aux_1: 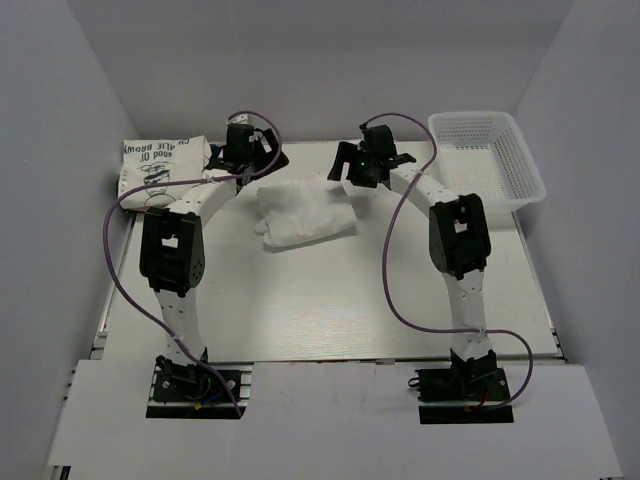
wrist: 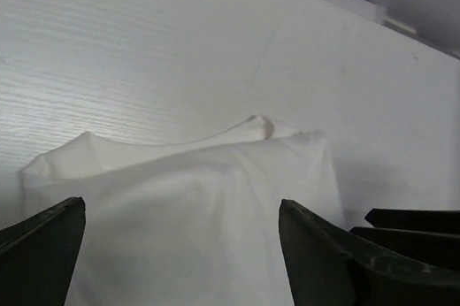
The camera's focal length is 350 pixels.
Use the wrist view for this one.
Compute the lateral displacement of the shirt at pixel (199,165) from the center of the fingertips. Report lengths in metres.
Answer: 0.010 m to the right
